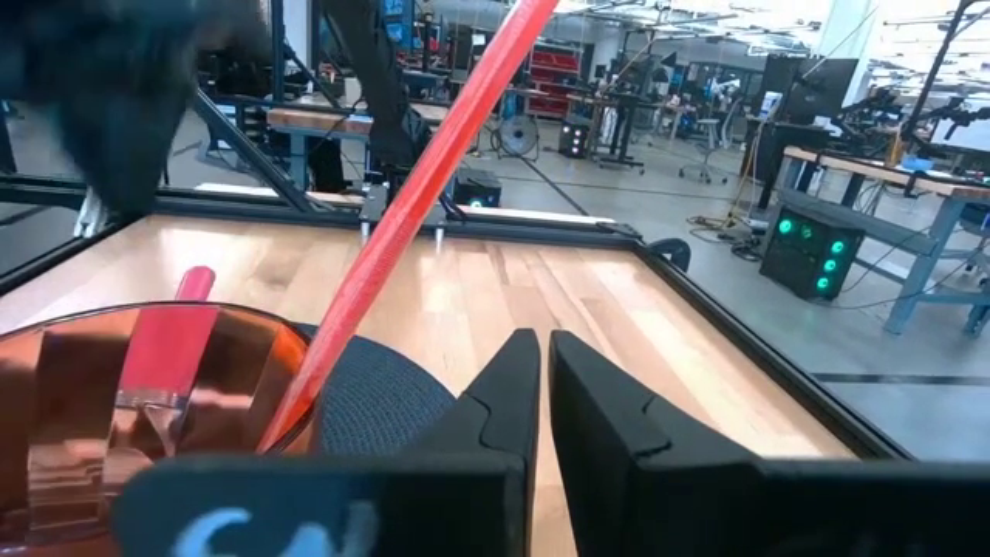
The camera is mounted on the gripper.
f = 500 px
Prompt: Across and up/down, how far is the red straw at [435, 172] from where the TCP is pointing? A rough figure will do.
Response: 2 centimeters to the left / 4 centimeters up.

